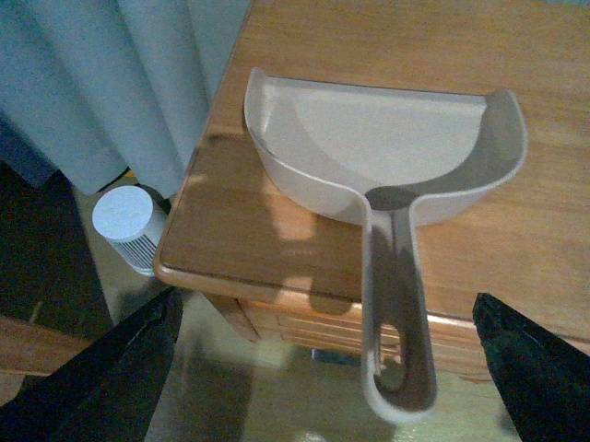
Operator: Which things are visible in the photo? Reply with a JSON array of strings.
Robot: ["dustpan", "wooden table or cabinet", "blue curtain", "white cylindrical object", "dark gripper fingers", "floor"]
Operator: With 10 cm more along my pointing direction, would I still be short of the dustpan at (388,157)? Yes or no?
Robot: Yes.
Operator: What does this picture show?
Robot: A pale dustpan rests on a wooden surface with its handle sticking out over the edge, beside a blue curtain and a white cylindrical object, with dark gripper fingers at the lower sides.
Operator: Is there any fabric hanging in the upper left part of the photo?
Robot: Yes, blue fabric hangs there.
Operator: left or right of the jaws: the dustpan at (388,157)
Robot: Right.
